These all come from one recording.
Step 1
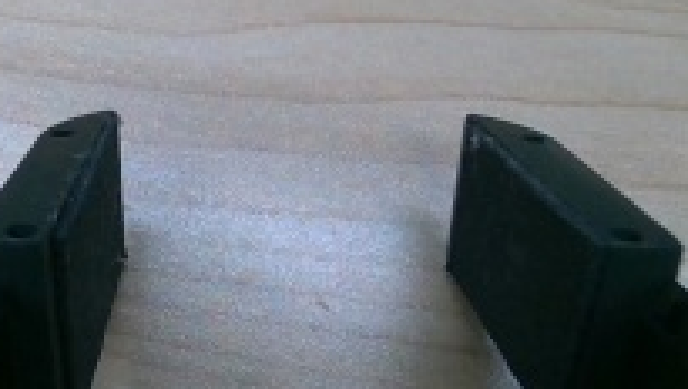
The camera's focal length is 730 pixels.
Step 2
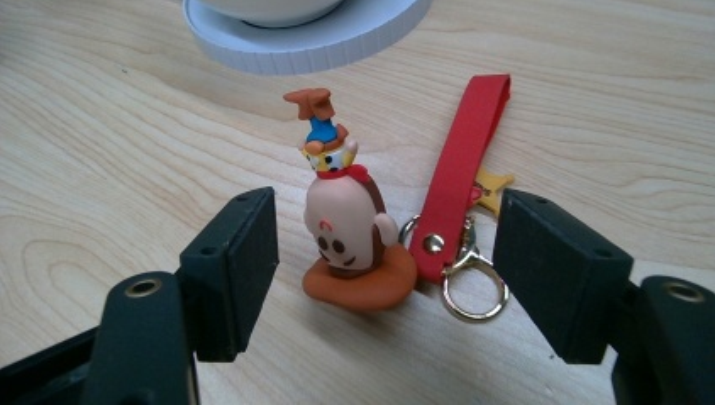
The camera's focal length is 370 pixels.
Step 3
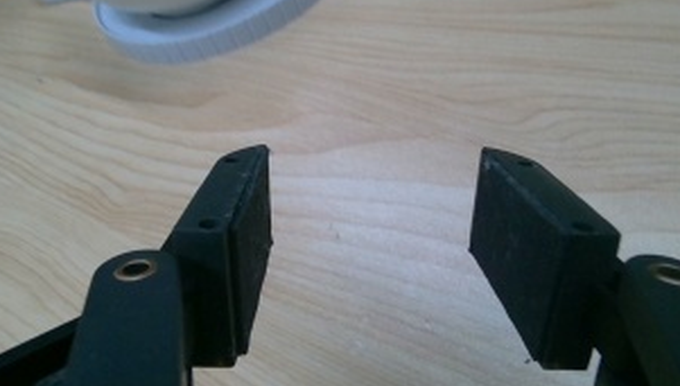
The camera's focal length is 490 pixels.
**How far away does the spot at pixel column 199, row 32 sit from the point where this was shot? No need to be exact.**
~26 centimetres

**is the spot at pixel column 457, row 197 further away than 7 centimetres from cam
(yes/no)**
Yes

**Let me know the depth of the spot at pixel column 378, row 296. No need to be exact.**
~17 centimetres

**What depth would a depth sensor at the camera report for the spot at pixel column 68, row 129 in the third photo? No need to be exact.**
~26 centimetres

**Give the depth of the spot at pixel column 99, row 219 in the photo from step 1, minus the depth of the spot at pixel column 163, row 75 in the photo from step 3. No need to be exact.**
-19 centimetres

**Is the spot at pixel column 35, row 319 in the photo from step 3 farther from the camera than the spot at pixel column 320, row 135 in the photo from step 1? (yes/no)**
Yes

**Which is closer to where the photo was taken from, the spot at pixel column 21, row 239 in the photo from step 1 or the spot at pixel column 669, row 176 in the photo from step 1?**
The spot at pixel column 21, row 239 in the photo from step 1

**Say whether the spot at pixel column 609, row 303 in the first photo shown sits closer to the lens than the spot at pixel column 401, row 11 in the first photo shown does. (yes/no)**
Yes

